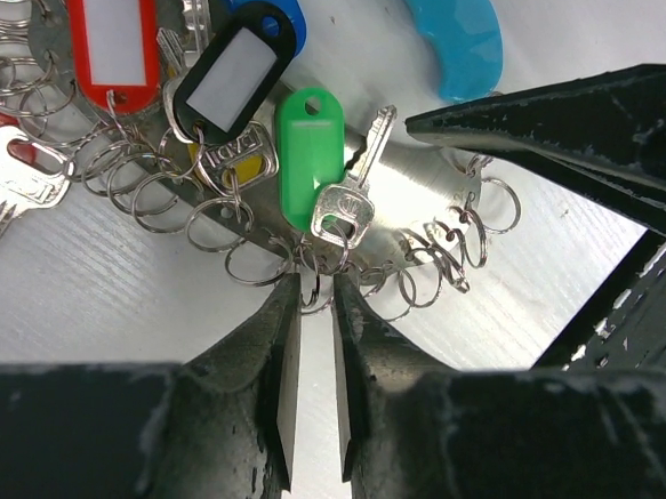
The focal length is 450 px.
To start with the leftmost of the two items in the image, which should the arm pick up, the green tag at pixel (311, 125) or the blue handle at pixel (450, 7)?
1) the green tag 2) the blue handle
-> 1)
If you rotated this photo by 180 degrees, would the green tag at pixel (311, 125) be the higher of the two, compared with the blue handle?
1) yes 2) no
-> 1)
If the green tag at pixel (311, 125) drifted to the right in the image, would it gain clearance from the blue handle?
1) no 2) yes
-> 1)
